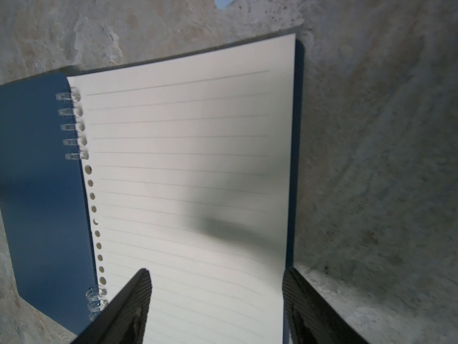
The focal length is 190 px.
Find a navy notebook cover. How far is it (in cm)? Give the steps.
Position in the image: (37, 179)
Opposite edges: (20, 80), (62, 325)
Apparent size = √((62 − 20)² + (325 − 80)²) = 249 px
Physical size ≈ 22.5 cm
Distance from the camera = focal length × physical size / apparent size = 190 × 22.5 / 249 = 17.2 cm
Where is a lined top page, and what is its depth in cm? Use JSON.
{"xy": [188, 121], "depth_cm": 11.5}
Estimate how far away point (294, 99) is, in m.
0.094
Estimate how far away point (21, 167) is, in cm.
18.3
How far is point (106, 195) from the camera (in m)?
0.149
